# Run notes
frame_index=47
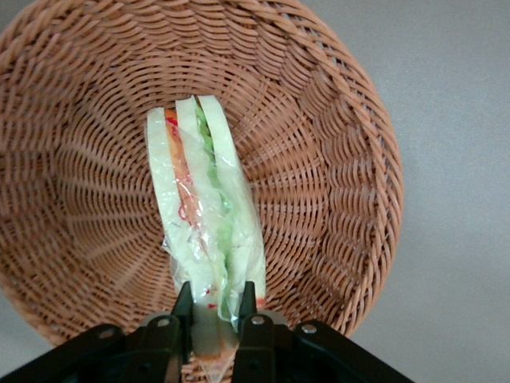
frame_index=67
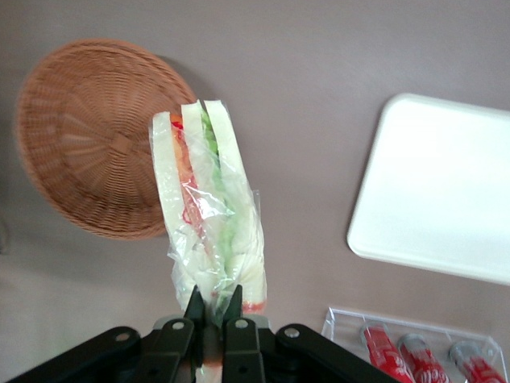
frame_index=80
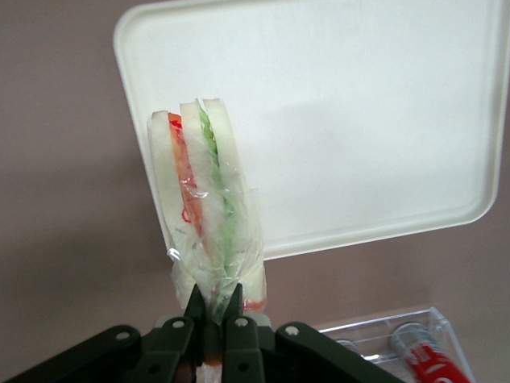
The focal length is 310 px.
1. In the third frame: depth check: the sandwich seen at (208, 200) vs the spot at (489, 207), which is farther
The spot at (489, 207).
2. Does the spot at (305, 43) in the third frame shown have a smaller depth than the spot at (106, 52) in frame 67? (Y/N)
Y.
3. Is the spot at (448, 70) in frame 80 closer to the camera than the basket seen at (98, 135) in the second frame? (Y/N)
Y.
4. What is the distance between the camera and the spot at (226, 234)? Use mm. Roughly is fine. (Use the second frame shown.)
Around 148 mm.
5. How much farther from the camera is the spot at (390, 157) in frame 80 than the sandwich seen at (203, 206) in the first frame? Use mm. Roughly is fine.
187 mm.
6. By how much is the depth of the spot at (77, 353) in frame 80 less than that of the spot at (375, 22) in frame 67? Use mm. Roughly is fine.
336 mm.
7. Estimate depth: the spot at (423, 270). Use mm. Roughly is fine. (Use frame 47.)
Around 256 mm.
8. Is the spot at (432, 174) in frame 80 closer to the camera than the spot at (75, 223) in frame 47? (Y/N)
N.
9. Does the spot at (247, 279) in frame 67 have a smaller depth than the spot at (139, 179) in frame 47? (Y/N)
Y.
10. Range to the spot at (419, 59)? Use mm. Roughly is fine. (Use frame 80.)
Around 319 mm.
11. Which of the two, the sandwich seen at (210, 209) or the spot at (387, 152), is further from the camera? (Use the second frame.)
The spot at (387, 152).
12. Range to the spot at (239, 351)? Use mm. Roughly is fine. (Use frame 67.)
Around 93 mm.
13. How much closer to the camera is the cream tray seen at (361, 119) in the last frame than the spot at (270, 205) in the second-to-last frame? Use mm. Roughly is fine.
193 mm.
